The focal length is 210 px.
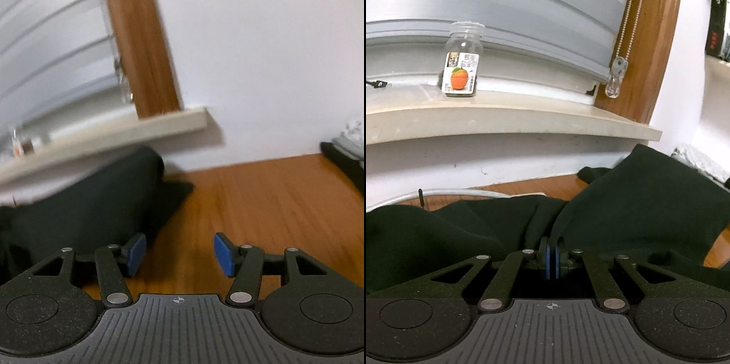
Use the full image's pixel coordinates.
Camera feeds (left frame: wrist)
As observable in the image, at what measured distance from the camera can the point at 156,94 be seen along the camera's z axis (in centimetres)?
34.0

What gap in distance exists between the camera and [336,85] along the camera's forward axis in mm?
329

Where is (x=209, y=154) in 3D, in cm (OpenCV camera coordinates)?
(5.2, -5.1, 39.0)

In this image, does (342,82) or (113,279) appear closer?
(113,279)

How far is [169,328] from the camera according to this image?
0.04 meters

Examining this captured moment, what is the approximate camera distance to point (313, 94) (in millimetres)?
341

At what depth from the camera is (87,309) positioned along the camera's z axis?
1.83 inches

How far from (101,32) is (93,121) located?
7.88 inches

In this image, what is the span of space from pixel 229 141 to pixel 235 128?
2.8 centimetres

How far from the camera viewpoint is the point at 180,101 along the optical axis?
1.143 ft

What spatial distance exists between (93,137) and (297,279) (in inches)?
14.85

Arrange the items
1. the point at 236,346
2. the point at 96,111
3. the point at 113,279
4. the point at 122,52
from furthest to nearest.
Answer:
the point at 96,111 → the point at 122,52 → the point at 113,279 → the point at 236,346

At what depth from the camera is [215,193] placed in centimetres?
32.3

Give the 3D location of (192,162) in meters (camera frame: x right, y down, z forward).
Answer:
(0.020, -0.037, 0.397)

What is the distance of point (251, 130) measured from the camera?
14.65 inches

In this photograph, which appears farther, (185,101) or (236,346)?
(185,101)

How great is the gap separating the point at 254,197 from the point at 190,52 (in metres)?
0.26
